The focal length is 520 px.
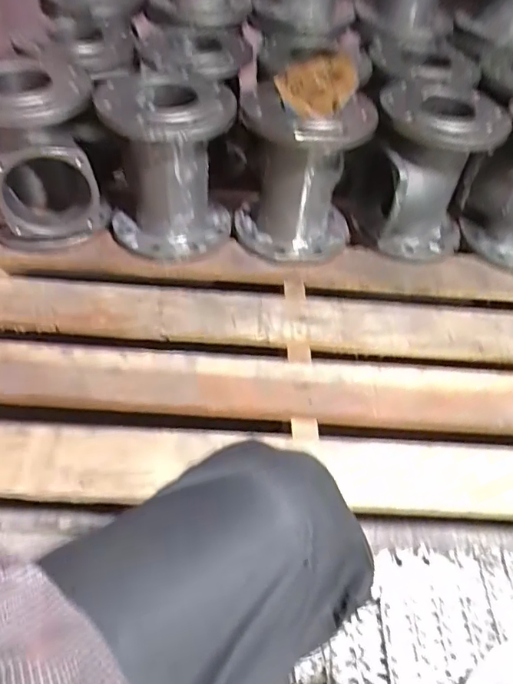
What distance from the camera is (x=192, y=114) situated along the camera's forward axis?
29.93 inches

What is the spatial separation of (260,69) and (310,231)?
45.4 cm

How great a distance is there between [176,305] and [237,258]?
0.496ft

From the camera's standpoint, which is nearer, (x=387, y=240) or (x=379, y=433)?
(x=379, y=433)

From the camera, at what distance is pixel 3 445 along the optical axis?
663 millimetres

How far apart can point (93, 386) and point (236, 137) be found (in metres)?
0.765

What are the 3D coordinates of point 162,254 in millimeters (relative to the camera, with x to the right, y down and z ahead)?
(-169, -157, 937)

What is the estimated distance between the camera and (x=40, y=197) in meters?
0.995

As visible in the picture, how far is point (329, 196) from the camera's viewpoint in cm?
91.3

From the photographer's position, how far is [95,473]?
25.83 inches

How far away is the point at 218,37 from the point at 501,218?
63.9 centimetres

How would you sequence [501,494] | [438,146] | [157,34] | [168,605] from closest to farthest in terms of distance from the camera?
[168,605] < [501,494] < [438,146] < [157,34]

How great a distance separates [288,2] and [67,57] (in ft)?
1.573

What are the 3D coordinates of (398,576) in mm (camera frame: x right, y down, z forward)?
(142, 235, 523)

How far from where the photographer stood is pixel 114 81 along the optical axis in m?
0.884

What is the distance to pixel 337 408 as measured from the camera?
73.8 centimetres

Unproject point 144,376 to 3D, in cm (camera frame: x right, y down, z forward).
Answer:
(-16.2, 4.9, 75.4)

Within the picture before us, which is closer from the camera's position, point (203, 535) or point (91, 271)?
point (203, 535)

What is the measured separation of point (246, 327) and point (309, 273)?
0.180 meters

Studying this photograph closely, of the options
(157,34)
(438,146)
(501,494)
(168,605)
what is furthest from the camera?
(157,34)

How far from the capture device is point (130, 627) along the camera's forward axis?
298 mm

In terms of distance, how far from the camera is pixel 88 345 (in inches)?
31.70
